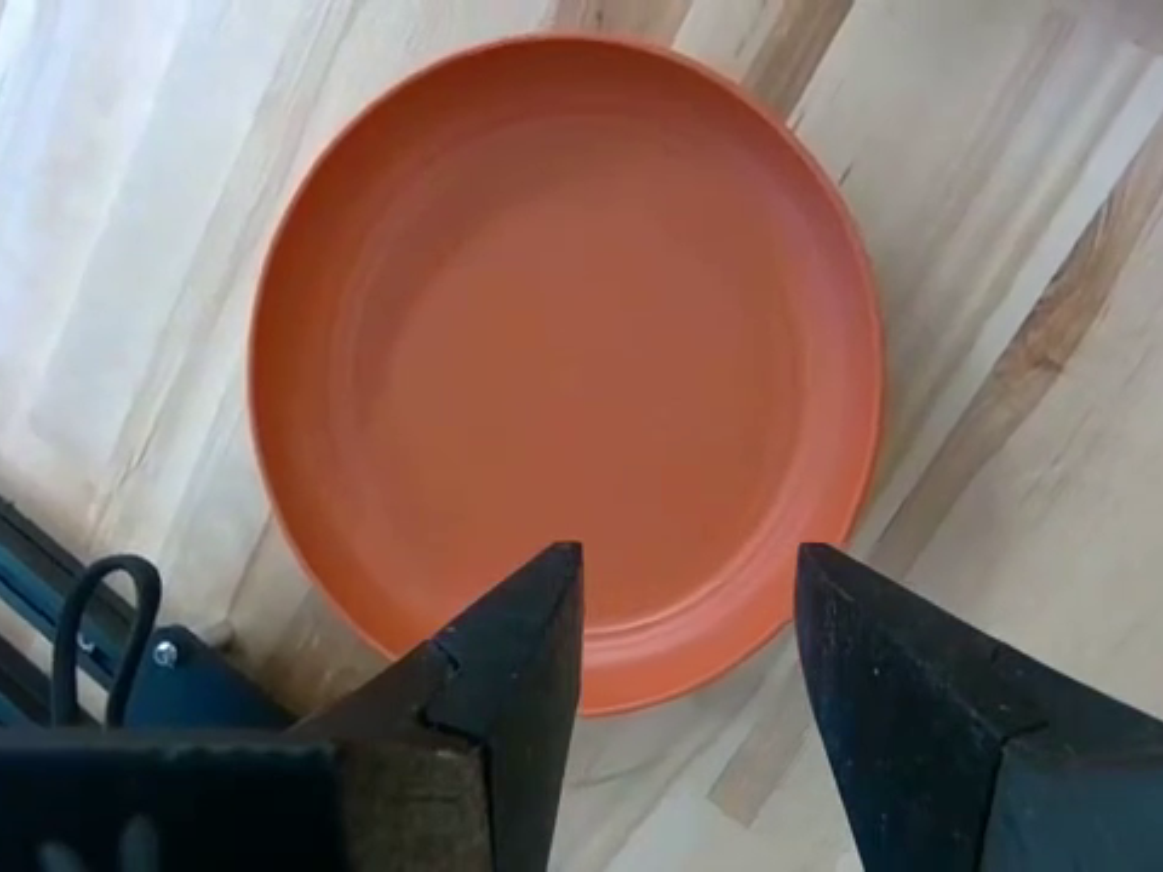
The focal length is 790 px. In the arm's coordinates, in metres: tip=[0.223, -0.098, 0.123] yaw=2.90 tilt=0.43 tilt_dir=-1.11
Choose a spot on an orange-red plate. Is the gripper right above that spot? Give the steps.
Orange-red plate: at (565, 359)
Spot straight below the gripper: (786, 496)
Offset right in the picture ≈ -0.070 m
Offset up in the picture ≈ 0.042 m
Picture right, in the arm's axes = (cos(yaw), sin(yaw)) = (cos(2.90), sin(2.90)) = (-0.971, 0.239)
Picture up, in the arm's axes = (-sin(yaw), cos(yaw)) = (-0.239, -0.971)
Move = offset right × picture right + offset up × picture up = -0.070 × (-0.971, 0.239) + 0.042 × (-0.239, -0.971) = (0.058, -0.058) m
New position = tip + move = (0.223, -0.098) + (0.058, -0.058) = (0.281, -0.156) m
Length of the move = √(0.058² + (-0.058)²) = 0.082 m
Lined up (within 0.02 m)? 0.082 ≥ 0.02, so no
